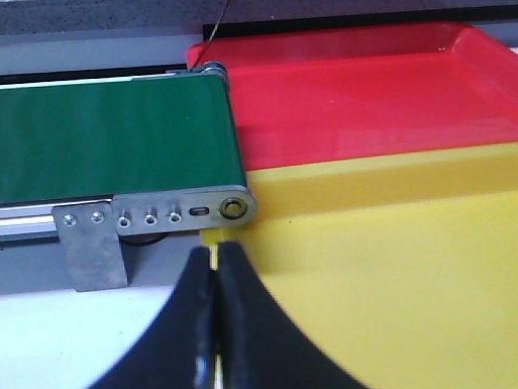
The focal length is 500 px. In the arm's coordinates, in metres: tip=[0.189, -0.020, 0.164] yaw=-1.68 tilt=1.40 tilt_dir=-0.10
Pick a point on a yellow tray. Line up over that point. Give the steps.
Yellow tray: pixel (400, 258)
Spot straight below the gripper: below the picture
Offset right in the picture ≈ 0.106 m
Offset up in the picture ≈ 0.156 m
Picture right, in the arm's axes = (cos(yaw), sin(yaw)) = (cos(-1.68), sin(-1.68)) = (-0.109, -0.994)
Picture up, in the arm's axes = (-sin(yaw), cos(yaw)) = (0.994, -0.109)
Move = offset right × picture right + offset up × picture up = 0.106 × (-0.109, -0.994) + 0.156 × (0.994, -0.109) = (0.144, -0.122) m
Goal = tip + move = (0.189, -0.020) + (0.144, -0.122) = (0.333, -0.142) m
Distance to move = √(0.144² + (-0.122)²) = 0.189 m
Lined up before the move (within 0.02 m)? 0.189 ≥ 0.02, so no
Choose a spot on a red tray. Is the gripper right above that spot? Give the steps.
Red tray: pixel (367, 91)
Spot straight below the gripper: below the picture
Offset right in the picture ≈ 0.145 m
Offset up in the picture ≈ 0.390 m
Picture right, in the arm's axes = (cos(yaw), sin(yaw)) = (cos(-1.68), sin(-1.68)) = (-0.109, -0.994)
Picture up, in the arm's axes = (-sin(yaw), cos(yaw)) = (0.994, -0.109)
Move = offset right × picture right + offset up × picture up = 0.145 × (-0.109, -0.994) + 0.390 × (0.994, -0.109) = (0.372, -0.187) m
Goal = tip + move = (0.189, -0.020) + (0.372, -0.187) = (0.561, -0.207) m
Distance to move = √(0.372² + (-0.187)²) = 0.416 m
Lined up (within 0.02 m)? 0.416 ≥ 0.02, so no
